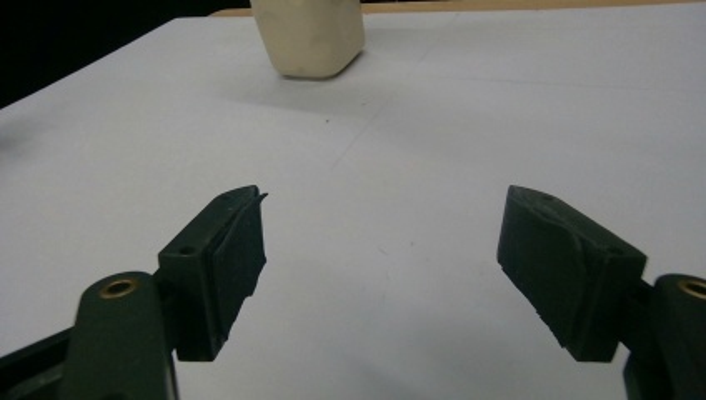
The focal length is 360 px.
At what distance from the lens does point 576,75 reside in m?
0.267

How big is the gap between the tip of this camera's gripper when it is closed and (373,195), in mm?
108

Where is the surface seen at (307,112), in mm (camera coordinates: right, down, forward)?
(-38, -74, 307)

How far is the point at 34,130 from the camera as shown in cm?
39.8

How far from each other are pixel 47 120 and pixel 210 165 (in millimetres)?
282

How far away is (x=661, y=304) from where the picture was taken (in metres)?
0.061

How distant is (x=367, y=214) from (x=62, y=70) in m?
1.238

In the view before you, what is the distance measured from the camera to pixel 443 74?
0.309m

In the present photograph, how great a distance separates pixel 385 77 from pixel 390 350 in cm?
24.5

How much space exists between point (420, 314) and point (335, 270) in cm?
4.9

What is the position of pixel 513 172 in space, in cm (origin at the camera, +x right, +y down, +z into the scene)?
(9.4, -1.6, 21.0)

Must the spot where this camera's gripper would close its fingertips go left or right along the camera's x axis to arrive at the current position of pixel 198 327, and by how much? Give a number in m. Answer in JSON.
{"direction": "left", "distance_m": 0.039}

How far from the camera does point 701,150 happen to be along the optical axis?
0.194m

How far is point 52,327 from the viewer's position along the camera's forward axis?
0.641 feet

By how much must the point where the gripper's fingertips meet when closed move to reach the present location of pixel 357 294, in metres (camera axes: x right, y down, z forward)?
(-0.007, 0.039, 0.062)

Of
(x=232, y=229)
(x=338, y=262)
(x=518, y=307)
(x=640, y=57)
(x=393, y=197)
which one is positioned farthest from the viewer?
(x=640, y=57)

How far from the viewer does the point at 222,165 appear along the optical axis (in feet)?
0.903

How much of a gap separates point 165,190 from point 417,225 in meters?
0.188

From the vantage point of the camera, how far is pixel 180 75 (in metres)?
0.434

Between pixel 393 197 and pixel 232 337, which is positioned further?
pixel 393 197

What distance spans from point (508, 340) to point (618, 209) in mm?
92

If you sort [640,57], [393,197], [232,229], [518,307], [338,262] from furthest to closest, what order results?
1. [640,57]
2. [393,197]
3. [338,262]
4. [518,307]
5. [232,229]

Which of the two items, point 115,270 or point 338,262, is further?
point 115,270

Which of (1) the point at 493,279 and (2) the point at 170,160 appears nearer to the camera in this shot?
(1) the point at 493,279

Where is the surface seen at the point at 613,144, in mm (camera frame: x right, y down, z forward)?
(153, -33, 210)

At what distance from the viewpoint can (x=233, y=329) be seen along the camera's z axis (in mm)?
173

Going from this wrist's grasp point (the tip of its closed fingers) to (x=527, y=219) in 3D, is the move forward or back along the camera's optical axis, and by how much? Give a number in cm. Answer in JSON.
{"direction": "back", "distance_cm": 2.6}
